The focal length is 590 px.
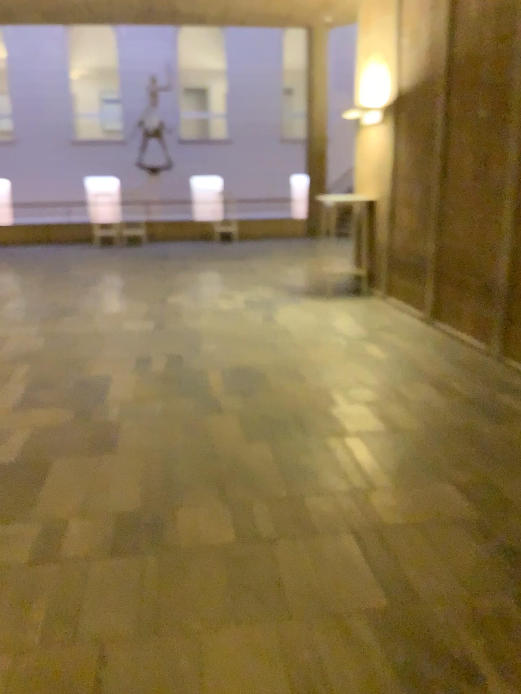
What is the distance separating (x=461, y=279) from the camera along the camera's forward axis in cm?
496

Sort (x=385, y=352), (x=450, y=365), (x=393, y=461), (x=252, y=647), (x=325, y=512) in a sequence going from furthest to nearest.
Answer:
(x=385, y=352), (x=450, y=365), (x=393, y=461), (x=325, y=512), (x=252, y=647)

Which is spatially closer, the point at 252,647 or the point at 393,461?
the point at 252,647

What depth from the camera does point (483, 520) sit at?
2465 millimetres

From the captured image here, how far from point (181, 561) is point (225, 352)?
9.00ft

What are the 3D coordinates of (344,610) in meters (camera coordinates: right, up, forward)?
(0.28, -0.90, 1.95)

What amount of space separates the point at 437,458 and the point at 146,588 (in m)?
1.64

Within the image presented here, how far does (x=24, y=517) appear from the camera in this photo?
254 cm

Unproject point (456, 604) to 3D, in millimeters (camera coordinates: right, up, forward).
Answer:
(658, -889, 1977)

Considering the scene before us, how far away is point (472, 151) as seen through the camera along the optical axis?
4.69 metres

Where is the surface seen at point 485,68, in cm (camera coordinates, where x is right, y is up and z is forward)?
(170, 204, 443)

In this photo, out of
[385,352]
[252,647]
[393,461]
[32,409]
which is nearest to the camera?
[252,647]

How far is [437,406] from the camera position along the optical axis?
370 centimetres

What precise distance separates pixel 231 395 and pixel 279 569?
6.07 feet

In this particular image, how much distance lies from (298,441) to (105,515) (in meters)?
1.14

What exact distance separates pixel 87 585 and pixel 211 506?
65 centimetres

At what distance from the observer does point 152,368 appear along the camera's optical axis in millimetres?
4488

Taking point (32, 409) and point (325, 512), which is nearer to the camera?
point (325, 512)

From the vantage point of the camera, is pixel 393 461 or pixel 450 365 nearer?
pixel 393 461

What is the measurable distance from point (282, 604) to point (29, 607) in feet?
2.80

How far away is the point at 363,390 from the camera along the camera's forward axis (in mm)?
3998

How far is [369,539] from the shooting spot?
2340 mm

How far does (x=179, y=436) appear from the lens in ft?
10.9
